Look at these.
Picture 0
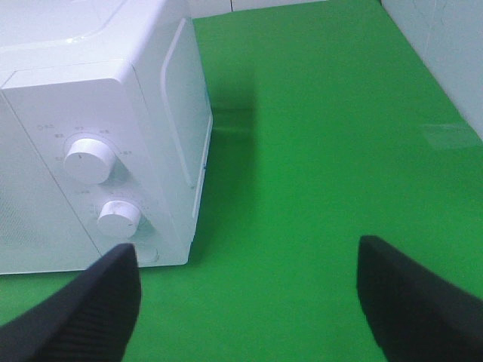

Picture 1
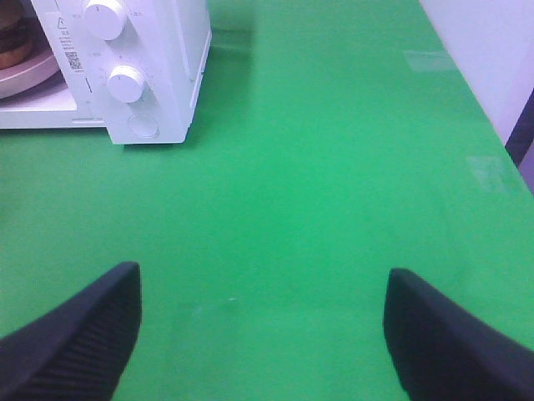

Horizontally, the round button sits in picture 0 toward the left.
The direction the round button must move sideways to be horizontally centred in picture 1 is right.
